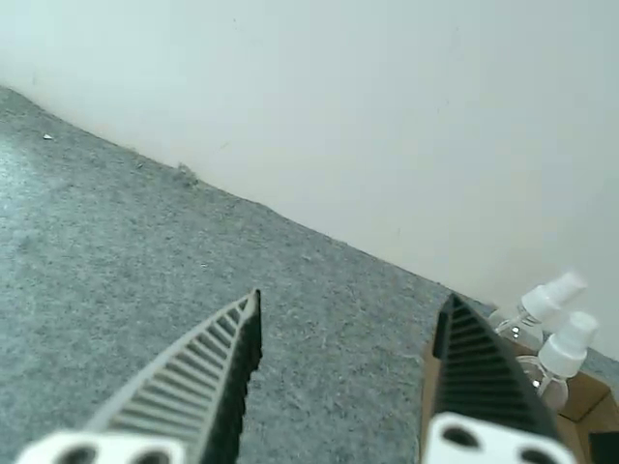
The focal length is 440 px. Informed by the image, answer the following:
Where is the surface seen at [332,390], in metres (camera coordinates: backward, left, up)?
(-0.340, -0.019, -0.121)

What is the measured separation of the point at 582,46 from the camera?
1.304 feet

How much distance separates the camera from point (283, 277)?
1.433ft

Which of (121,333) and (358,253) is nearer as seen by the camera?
(121,333)

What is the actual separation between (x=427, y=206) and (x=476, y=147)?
0.08 m

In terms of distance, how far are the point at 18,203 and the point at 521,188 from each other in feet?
1.62

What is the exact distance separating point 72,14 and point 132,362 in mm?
397

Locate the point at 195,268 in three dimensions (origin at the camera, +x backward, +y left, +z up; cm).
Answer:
(-40.2, 10.3, -3.1)

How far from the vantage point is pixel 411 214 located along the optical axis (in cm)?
50.8

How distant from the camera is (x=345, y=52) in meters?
0.44

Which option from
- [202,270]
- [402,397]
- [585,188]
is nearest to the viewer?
[402,397]

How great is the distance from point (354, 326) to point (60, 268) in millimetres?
256

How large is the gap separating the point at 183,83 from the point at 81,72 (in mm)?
125

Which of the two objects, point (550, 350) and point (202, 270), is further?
point (202, 270)

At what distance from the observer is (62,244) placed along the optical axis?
36.7 centimetres

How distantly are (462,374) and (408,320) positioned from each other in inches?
14.54

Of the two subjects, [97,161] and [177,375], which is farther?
[97,161]

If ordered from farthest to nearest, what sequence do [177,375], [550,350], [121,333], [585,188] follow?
[585,188] → [121,333] → [550,350] → [177,375]

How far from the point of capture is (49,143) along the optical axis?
0.49 metres

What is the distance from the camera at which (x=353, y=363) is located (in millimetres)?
372

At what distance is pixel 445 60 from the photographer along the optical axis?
425 millimetres

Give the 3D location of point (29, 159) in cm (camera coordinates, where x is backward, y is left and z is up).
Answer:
(-44.9, 28.5, 7.6)

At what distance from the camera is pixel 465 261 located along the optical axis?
52.2 cm
